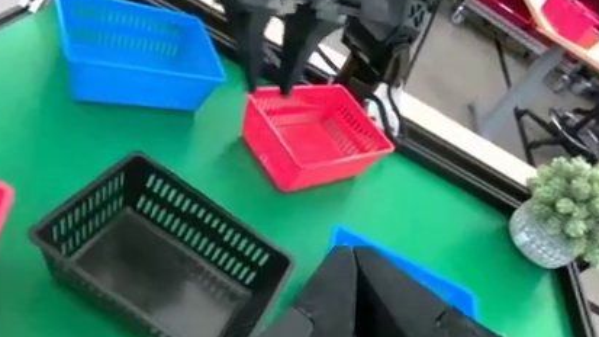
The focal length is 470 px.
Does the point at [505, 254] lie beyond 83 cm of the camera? Nope.
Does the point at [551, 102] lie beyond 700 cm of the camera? Nope.
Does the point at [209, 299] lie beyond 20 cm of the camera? Yep.
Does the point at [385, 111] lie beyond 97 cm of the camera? Nope.
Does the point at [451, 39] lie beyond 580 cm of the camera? Nope.
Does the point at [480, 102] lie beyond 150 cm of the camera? Yep.
